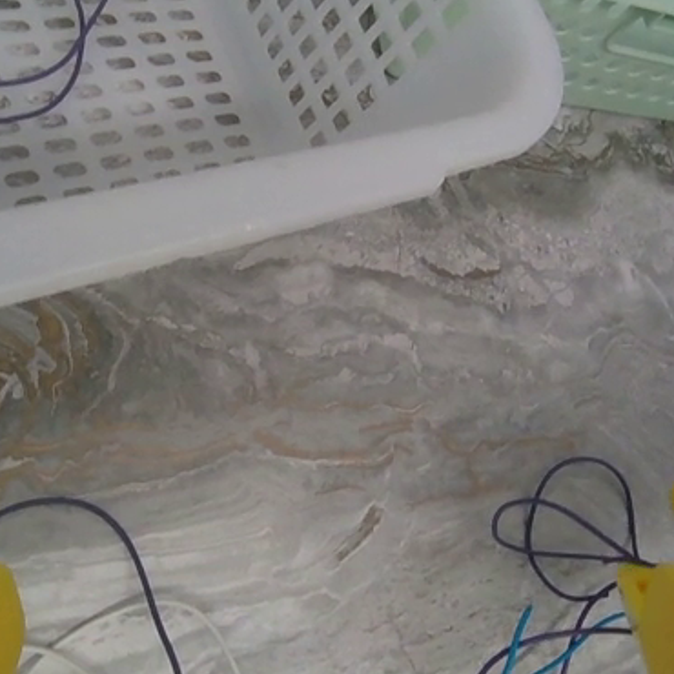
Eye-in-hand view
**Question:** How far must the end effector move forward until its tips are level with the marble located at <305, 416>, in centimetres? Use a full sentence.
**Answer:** Along the gripper's pointing direction, the marble located at <305, 416> lies ahead of the fingertips by 14.5 cm.

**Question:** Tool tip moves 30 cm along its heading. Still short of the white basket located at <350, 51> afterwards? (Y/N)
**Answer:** N

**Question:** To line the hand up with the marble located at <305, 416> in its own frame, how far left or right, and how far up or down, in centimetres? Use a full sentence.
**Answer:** The in-plane displacement from the gripper axis to the marble located at <305, 416> amounts to 0.8 cm left and 6.2 cm down.

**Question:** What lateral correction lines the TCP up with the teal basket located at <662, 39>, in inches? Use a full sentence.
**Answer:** To line the gripper up with the teal basket located at <662, 39>, it needs to move 5.6 in right.

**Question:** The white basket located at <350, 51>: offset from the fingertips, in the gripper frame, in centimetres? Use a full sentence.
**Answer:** In the end effector's frame, the offset from the fingertips to the white basket located at <350, 51> is 0.7 cm right, 5.4 cm up and 19.3 cm forward.

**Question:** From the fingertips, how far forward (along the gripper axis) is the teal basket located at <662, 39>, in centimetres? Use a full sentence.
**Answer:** In the pointing direction, the distance still to close between the jaws and the teal basket located at <662, 39> is 26.4 cm.

